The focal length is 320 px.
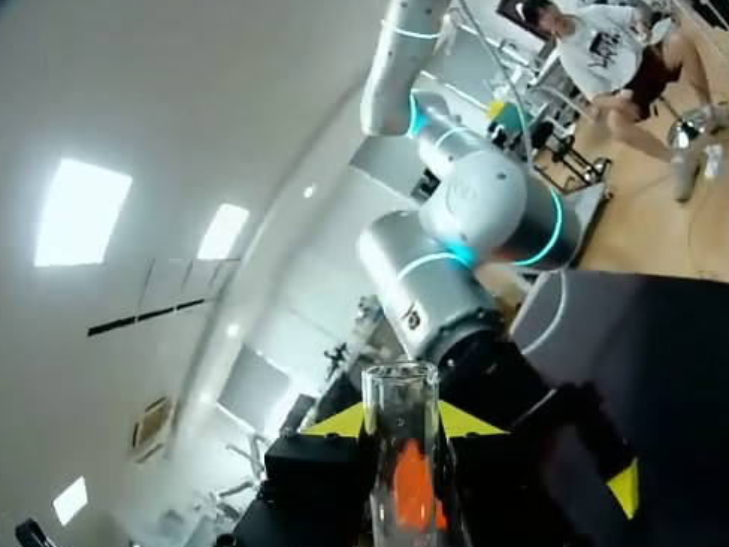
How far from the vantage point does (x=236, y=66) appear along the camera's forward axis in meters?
1.73

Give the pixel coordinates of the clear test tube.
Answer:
(402, 541)

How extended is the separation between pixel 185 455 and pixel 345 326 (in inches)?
143.12

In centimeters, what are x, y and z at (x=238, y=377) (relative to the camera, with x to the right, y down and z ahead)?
(-231.8, 183.3, 521.3)

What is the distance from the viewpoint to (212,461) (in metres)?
4.25

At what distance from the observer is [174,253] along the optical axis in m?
2.39

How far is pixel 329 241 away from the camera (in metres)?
5.14

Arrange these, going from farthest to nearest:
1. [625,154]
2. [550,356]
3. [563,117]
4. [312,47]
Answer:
[563,117], [312,47], [625,154], [550,356]

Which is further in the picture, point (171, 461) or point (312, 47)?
point (171, 461)

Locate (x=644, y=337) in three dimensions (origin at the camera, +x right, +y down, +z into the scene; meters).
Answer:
(0.335, 0.074, 0.267)

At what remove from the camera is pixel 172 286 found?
259.2 centimetres

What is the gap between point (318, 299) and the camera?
5167mm

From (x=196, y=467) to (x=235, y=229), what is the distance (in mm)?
3907

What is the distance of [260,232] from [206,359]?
1964 millimetres

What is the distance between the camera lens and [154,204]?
1842 millimetres

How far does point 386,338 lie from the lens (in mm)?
3813

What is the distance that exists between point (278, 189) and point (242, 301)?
67.83 inches

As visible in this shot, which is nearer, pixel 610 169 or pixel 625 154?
pixel 625 154
